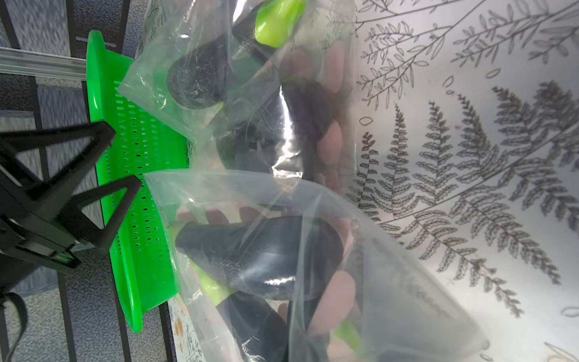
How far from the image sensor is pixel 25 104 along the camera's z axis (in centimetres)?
61.5

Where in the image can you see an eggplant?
[259, 257]

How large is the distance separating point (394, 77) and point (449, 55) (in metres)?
0.026

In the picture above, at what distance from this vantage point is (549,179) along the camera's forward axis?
3.67 inches

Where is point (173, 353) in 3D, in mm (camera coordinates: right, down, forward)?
(-293, 408, 675)

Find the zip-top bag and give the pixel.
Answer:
(328, 240)

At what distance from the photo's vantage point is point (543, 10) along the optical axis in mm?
92

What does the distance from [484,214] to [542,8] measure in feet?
0.239

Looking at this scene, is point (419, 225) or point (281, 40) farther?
point (281, 40)

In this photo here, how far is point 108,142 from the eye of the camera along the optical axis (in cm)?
22.5

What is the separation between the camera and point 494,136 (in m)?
0.106

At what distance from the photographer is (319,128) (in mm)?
161

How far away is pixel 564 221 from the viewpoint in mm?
91

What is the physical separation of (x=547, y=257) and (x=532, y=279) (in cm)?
1.0

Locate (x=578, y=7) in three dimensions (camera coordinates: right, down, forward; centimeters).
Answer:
(9.5, -5.3, 8.5)

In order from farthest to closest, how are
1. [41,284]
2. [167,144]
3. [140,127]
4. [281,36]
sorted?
1. [41,284]
2. [167,144]
3. [140,127]
4. [281,36]

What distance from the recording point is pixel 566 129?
89 mm

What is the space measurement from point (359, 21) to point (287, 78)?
0.050 meters

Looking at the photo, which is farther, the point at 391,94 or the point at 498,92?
the point at 391,94
